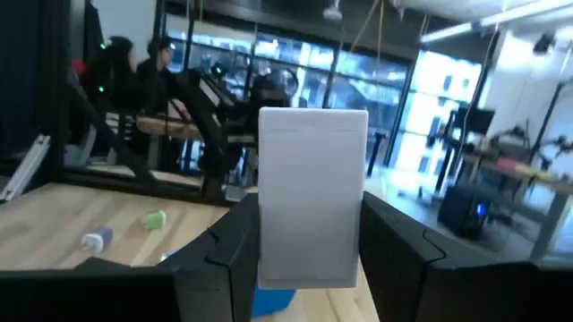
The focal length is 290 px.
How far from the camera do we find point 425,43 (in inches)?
161.12

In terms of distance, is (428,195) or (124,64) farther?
(428,195)

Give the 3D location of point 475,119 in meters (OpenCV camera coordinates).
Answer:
(2.245, -0.452, 3.387)

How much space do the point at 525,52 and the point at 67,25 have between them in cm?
467.8

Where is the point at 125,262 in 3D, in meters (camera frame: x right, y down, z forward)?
(-0.243, 0.160, 0.440)

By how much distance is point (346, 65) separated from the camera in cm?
414.2

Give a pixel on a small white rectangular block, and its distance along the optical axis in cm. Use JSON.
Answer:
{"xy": [312, 197], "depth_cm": 9.8}

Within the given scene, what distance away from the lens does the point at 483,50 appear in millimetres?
4088

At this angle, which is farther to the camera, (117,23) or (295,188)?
(117,23)

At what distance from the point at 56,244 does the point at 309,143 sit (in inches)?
20.63

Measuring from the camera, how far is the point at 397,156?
4.451 meters

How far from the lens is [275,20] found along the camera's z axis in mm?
3853

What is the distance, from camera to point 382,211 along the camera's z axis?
8.6 centimetres

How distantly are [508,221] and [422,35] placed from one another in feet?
8.767

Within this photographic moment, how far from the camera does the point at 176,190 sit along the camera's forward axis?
0.697 metres

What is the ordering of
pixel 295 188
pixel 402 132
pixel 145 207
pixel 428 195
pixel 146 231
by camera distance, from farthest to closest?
pixel 402 132 → pixel 428 195 → pixel 145 207 → pixel 146 231 → pixel 295 188

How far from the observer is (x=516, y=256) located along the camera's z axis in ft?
8.863

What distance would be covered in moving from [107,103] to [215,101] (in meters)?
1.428
